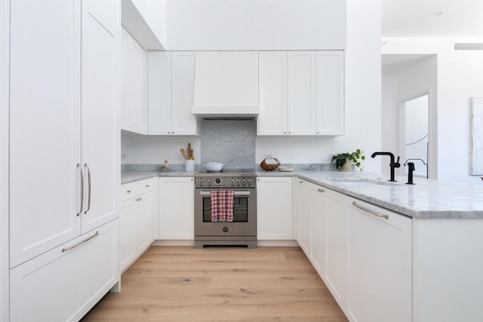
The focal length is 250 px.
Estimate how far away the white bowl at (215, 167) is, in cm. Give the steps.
Edge pixels: (204, 165), (224, 165)
Real size ~ 25.4 cm
Apparent size = 224 - 204 = 20 px
Depth = focal length * real size / apparent size = 250 * 25.4 / 20 = 317.5 cm
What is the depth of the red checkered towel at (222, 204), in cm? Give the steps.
Edge pixels: (222, 189), (222, 222)
Real size ~ 37.8 cm
Apparent size = 222 - 189 = 33 px
Depth = focal length * real size / apparent size = 250 * 37.8 / 33 = 286.4 cm
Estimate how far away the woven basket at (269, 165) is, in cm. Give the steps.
Edge pixels: (259, 164), (280, 164)
Real size ~ 27.5 cm
Apparent size = 280 - 259 = 21 px
Depth = focal length * real size / apparent size = 250 * 27.5 / 21 = 327.4 cm
